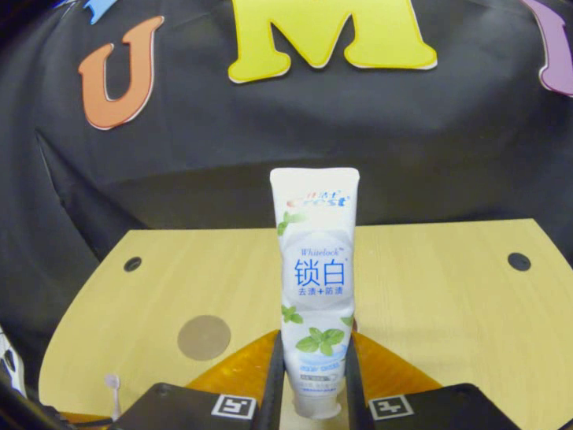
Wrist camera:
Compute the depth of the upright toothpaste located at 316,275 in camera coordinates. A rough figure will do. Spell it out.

eleven centimetres

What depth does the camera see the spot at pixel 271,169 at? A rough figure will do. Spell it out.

fifty centimetres

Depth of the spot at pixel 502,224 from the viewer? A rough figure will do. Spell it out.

forty-two centimetres

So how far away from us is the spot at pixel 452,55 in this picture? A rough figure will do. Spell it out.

twenty-seven centimetres

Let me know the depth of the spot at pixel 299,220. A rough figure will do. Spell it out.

twelve centimetres

